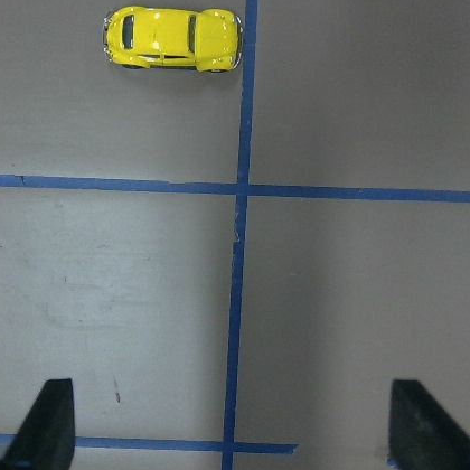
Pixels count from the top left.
A grasp on the car requires a jaw opening of about 1.8 inches.
The depth at the car is 16.0 inches.
The real-world length of the car comes to approximately 4.5 inches.
